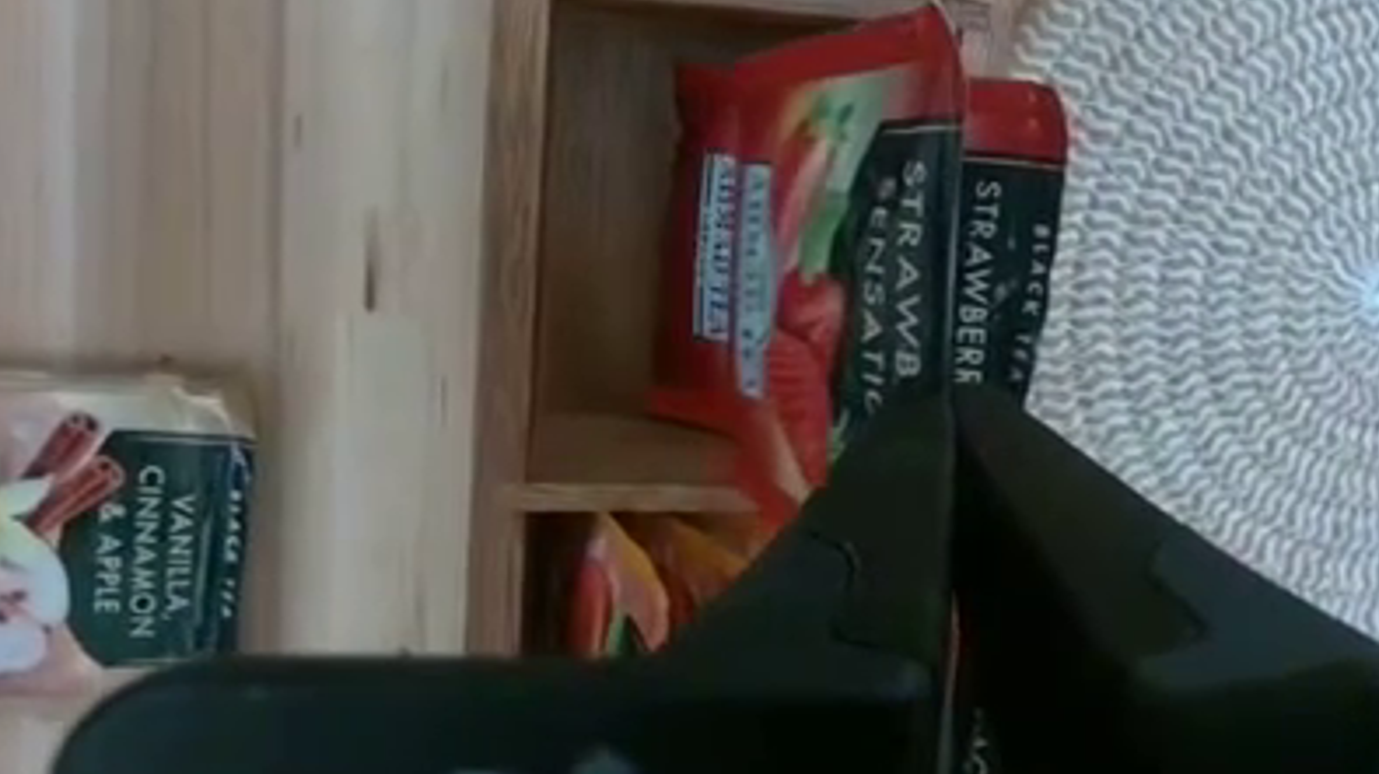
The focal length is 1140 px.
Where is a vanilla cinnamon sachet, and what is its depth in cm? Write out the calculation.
Pixel: (12, 509)
Opposite edges: (7, 690), (15, 371)
Span in pixels = sqrt((15 - 7)**2 + (690 - 371)**2) = 319 px
Physical span ~ 5.7 cm
Distance from the camera = focal length * physical span / span in pixels = 1140 * 5.7 / 319 = 20.4 cm
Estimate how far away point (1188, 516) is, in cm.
24.0
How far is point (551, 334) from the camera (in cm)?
21.2
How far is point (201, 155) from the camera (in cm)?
20.2
